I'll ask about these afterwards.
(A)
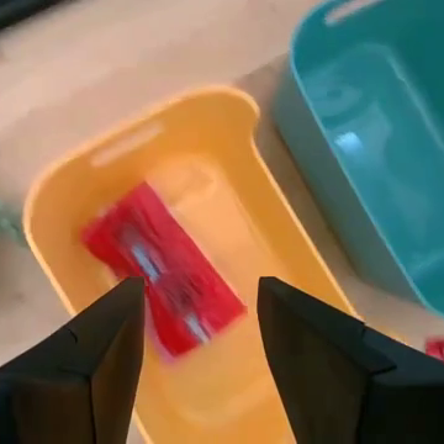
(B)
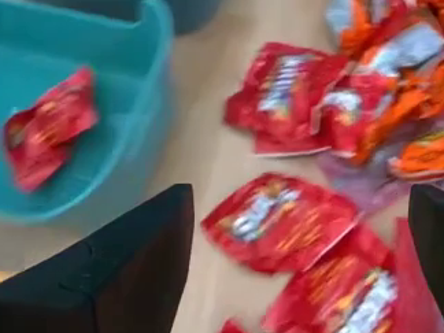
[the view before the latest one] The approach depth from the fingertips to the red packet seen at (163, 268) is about 14.1 centimeters.
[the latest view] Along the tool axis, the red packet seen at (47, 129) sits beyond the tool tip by 17.3 centimeters.
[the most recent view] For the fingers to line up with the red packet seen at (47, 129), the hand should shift 15.6 centimeters to the left.
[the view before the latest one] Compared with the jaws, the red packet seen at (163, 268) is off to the left.
